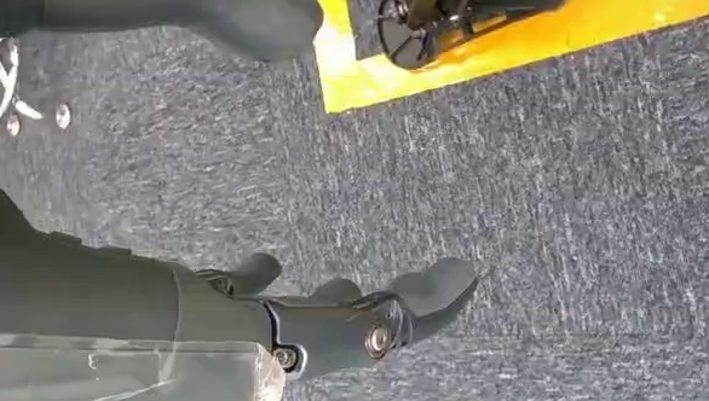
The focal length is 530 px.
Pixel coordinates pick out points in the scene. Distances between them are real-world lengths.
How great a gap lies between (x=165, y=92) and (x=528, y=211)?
63.4 cm

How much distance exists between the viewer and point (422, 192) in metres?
0.665

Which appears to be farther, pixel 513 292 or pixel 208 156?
pixel 208 156

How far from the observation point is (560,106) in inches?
22.57

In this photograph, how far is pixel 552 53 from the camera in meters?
0.573

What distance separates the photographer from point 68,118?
1.046 m

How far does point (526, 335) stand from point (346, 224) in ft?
0.883

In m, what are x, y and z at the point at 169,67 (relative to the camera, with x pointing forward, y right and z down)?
(0.882, -0.317, -0.230)

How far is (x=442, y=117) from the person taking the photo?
643mm

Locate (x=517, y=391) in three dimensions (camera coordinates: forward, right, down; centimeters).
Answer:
(62.8, 19.2, 22.7)

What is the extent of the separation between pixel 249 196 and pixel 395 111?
0.279 meters

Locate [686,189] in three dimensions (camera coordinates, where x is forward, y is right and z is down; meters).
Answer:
(0.522, 0.324, -0.011)

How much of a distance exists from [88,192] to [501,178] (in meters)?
0.823

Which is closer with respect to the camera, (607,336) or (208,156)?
(607,336)

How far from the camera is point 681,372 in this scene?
0.541 m

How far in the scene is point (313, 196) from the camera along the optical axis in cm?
75.1

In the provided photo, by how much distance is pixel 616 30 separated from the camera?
54.1 cm

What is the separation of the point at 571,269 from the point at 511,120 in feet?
0.588

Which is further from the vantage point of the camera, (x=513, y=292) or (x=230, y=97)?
(x=230, y=97)

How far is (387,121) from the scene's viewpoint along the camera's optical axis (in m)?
0.681

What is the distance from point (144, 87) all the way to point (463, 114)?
1.945 feet
